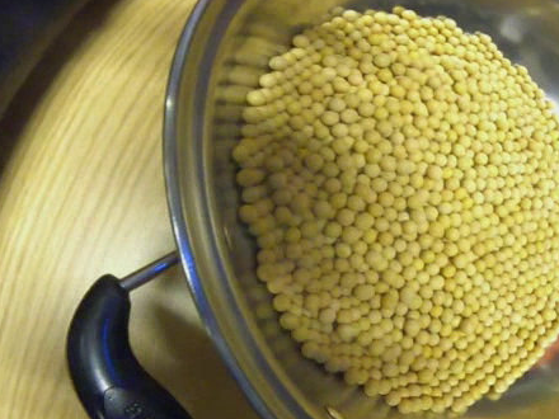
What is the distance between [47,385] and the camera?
125mm

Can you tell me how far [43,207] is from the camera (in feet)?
0.424

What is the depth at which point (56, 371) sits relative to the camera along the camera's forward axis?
0.415 ft

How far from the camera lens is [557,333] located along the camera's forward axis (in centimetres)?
16.3

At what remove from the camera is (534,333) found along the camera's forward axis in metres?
0.161

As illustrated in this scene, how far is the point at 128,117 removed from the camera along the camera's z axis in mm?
136

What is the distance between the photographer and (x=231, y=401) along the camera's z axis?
0.448 ft

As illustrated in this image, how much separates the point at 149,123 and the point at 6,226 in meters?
0.067

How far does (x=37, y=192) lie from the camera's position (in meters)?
0.129

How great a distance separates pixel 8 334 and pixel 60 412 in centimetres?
4.1

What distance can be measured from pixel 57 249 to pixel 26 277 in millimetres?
18

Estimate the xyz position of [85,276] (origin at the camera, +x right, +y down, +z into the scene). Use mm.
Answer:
(-69, 24, 131)

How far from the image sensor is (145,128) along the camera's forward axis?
13.8 centimetres

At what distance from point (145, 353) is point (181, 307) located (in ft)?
0.079

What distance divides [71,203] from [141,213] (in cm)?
2.6

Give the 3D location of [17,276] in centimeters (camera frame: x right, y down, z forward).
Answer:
(-9.7, 2.3, 12.6)

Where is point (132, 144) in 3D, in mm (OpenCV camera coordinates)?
(-51, -28, 137)

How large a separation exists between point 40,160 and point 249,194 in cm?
7.8
